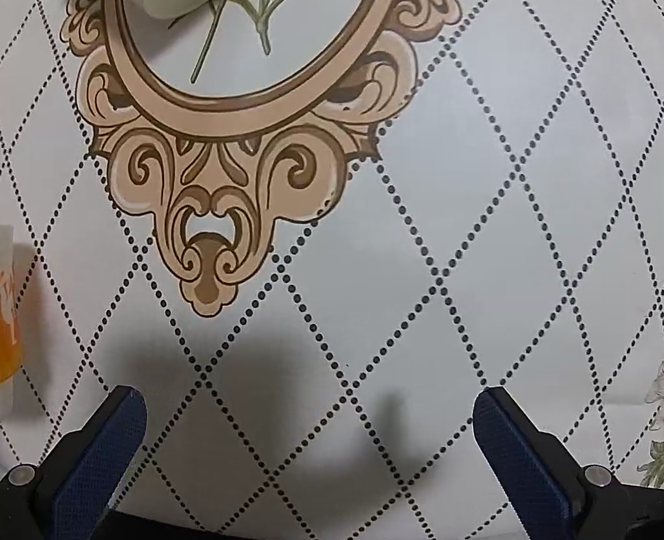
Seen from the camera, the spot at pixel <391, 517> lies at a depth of 183 mm.
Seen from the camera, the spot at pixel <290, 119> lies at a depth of 165 mm.
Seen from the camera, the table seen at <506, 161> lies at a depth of 164 mm.
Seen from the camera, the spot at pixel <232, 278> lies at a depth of 172 mm.
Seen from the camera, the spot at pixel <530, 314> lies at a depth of 171 mm.
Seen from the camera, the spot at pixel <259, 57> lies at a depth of 161 mm.
